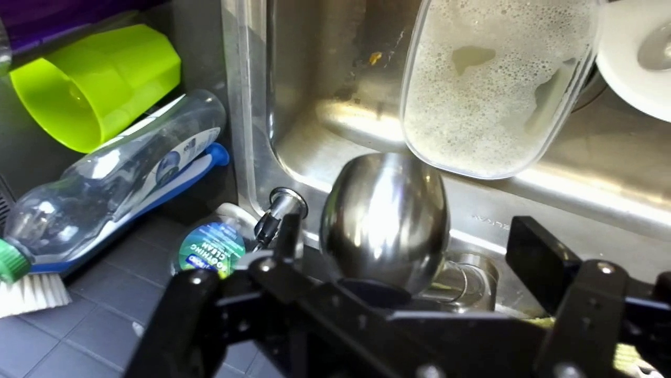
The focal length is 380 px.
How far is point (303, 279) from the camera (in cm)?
10.5
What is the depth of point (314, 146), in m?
0.447
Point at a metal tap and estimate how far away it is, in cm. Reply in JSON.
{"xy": [467, 281], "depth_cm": 35.0}
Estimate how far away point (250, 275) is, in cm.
11.1
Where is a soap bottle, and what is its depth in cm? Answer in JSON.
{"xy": [213, 245], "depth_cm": 45.1}
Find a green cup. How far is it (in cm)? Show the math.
Pixel: (123, 78)
Edges: (34, 120), (174, 49)
Size in pixels = √((174 - 34)² + (120 - 49)²) = 157 px
Actual size ≈ 13.7 cm
Distance from the camera = focal length × actual size / size in pixels = 380 × 13.7 / 157 = 33.2 cm
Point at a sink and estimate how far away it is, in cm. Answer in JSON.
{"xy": [325, 69], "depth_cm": 45.0}
